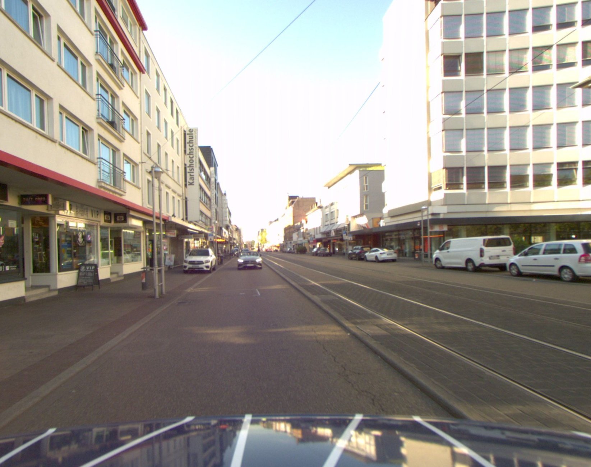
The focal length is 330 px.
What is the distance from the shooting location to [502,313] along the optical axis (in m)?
8.21

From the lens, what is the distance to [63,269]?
12.7 metres

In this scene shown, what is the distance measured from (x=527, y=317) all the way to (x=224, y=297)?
26.5 ft

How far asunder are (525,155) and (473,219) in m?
7.51

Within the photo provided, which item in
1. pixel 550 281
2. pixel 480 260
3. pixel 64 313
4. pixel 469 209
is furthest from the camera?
pixel 469 209

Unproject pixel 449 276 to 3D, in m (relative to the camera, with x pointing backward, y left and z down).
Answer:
(-18.88, -8.00, 2.34)

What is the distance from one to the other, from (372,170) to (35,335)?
160 ft

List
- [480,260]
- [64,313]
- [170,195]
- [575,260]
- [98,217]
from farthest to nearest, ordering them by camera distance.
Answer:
[170,195] > [480,260] > [575,260] > [98,217] > [64,313]

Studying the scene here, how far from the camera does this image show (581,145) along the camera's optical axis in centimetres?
3078

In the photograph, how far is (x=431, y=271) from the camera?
74.3ft

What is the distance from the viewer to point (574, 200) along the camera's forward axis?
101ft

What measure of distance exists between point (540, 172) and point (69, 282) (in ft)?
116

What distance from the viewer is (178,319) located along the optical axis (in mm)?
7556

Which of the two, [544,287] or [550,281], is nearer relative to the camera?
[544,287]

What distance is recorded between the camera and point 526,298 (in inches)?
438

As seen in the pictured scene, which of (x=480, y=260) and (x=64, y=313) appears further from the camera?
(x=480, y=260)

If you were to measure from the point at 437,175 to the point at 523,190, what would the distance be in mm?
6580

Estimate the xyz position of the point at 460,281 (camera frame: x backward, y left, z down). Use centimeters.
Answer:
(-1622, -732, 225)

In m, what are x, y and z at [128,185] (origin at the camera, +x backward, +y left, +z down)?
(-17.03, 9.36, -2.63)

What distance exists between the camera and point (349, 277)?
16752mm

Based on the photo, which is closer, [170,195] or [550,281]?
[550,281]

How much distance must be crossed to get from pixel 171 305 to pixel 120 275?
8533 millimetres

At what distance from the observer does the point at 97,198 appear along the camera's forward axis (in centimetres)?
1003
